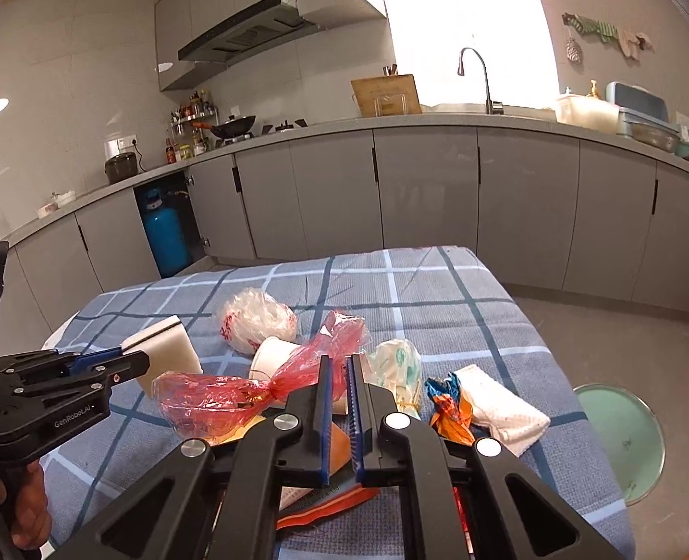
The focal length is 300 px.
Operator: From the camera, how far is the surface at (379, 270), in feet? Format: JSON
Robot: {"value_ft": 1.6}
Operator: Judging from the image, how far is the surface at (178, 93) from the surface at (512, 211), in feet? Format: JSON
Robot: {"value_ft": 8.5}
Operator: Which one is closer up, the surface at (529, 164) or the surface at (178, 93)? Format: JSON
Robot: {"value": "surface at (529, 164)"}
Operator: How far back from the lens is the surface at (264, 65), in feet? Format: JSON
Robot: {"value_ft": 5.5}
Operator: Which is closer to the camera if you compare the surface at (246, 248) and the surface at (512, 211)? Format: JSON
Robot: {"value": "surface at (512, 211)"}
